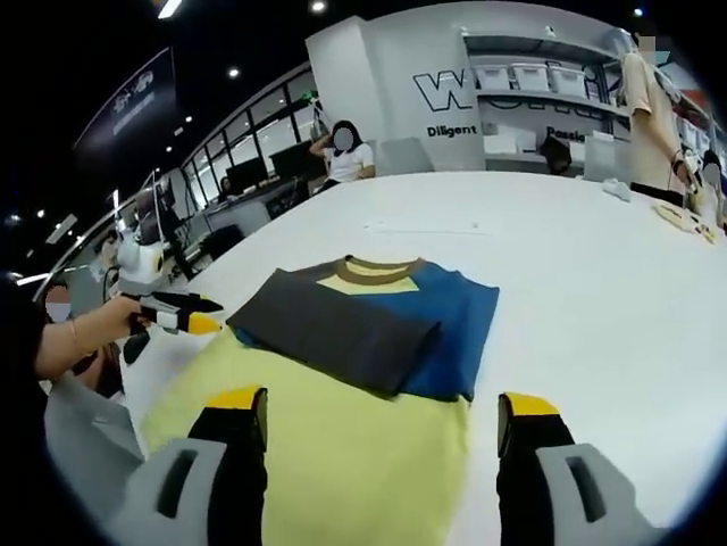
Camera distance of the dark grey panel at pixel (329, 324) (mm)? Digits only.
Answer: 268
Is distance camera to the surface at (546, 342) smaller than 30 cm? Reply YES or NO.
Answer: YES
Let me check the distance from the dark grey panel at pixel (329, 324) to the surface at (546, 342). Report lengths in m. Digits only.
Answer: 0.233
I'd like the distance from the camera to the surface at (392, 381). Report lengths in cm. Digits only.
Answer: 18.9
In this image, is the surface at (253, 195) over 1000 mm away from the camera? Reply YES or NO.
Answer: YES
